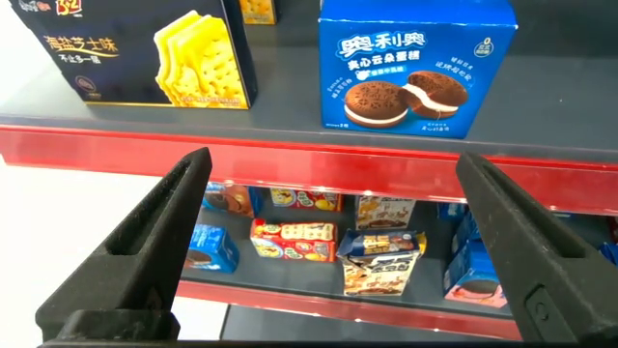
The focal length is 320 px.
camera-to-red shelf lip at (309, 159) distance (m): 0.27
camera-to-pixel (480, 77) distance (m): 0.22
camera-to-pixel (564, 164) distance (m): 0.25
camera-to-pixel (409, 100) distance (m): 0.24
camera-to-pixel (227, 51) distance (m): 0.24
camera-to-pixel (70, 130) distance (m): 0.28
